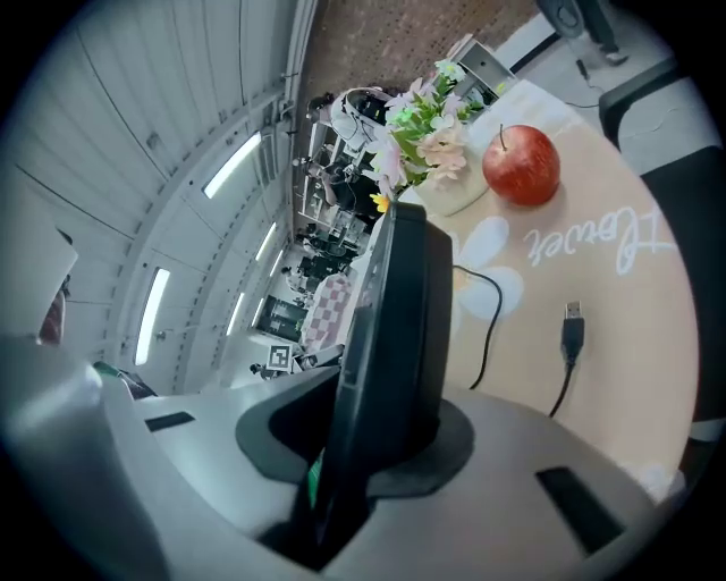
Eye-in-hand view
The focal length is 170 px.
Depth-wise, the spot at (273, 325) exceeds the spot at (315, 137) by 2.31 m.
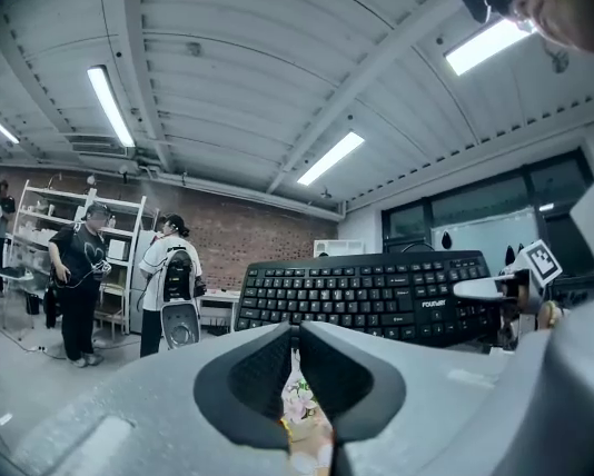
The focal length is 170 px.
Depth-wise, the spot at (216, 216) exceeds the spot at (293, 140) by 0.90 m.
